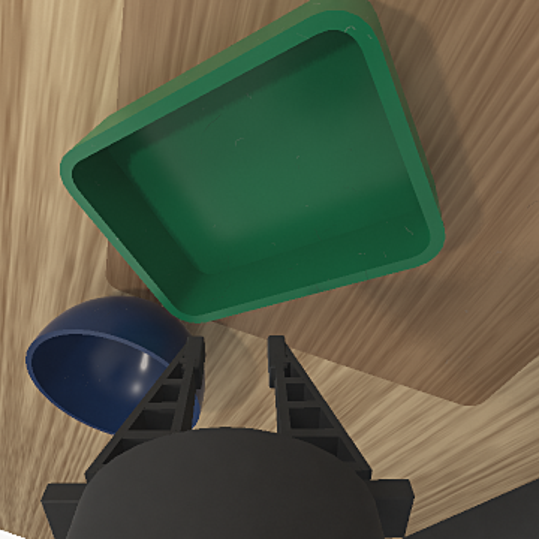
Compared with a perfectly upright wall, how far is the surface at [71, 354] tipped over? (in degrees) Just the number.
25
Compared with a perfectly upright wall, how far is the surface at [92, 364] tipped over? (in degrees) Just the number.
31
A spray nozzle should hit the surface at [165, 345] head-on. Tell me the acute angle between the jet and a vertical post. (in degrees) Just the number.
85
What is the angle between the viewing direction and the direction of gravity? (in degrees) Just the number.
41
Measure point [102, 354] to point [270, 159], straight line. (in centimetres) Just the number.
24
